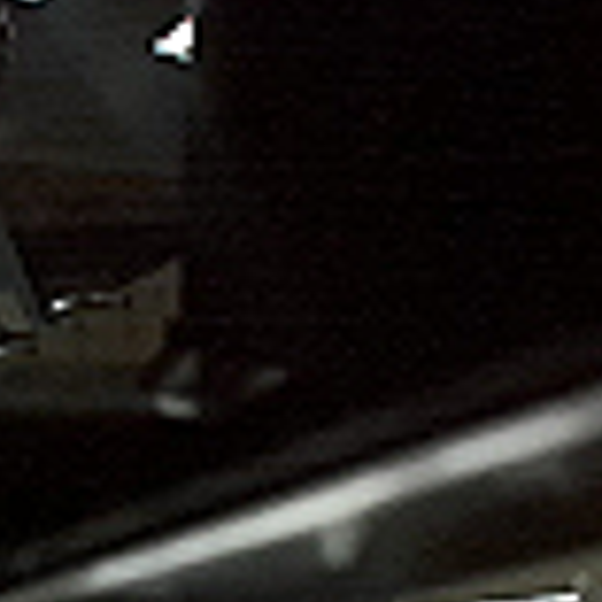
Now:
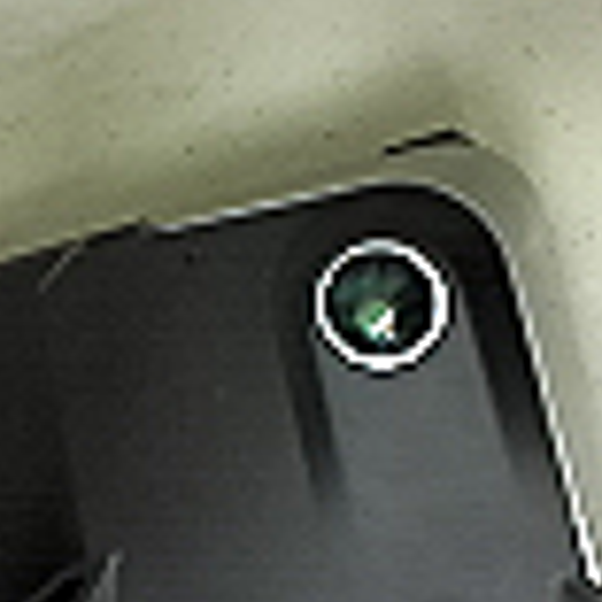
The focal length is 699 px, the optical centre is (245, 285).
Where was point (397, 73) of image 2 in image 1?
hidden
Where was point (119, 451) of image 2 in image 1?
out of view
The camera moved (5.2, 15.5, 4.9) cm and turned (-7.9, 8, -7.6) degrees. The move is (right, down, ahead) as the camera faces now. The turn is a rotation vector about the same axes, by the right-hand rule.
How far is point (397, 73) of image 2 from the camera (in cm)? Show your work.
In image 1: hidden, so can't triangulate
Estimated depth: about 56.3 cm
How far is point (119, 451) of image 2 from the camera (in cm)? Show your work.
In image 1: out of view, so can't triangulate
Estimated depth: about 34.4 cm
